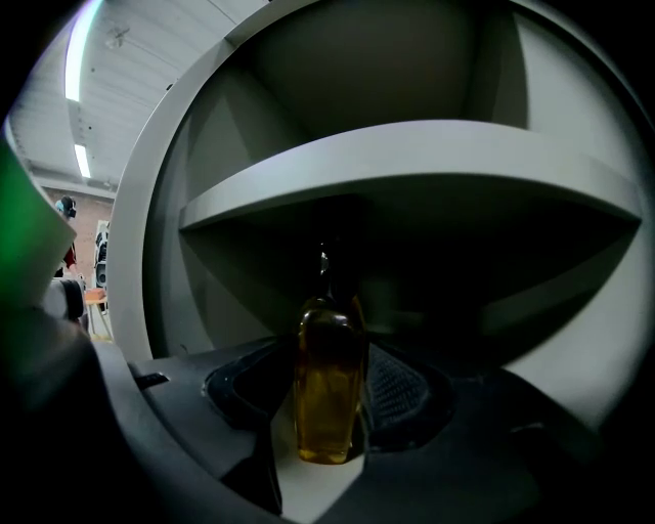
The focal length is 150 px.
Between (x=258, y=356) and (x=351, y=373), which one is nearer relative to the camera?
(x=258, y=356)

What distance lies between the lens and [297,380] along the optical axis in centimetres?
8.8

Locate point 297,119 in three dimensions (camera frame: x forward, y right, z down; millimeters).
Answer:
(232, -61, -271)

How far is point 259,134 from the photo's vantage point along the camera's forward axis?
0.172m

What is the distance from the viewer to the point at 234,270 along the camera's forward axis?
15.4 centimetres

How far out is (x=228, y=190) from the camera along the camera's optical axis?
0.069 m

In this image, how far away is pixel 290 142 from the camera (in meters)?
0.229

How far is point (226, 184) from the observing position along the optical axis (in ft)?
0.229

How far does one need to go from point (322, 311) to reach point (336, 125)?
33.4 cm

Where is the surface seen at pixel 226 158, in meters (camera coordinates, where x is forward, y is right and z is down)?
(0.139, -0.117, -0.118)

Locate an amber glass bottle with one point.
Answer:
(330, 382)

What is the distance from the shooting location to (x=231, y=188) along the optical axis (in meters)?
0.068

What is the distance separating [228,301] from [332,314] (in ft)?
0.417

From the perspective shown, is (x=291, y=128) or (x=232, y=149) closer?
(x=232, y=149)

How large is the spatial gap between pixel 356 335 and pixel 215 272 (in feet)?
0.469

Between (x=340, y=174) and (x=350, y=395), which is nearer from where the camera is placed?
(x=340, y=174)

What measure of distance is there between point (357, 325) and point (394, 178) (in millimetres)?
74

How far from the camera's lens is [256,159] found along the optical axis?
0.174m
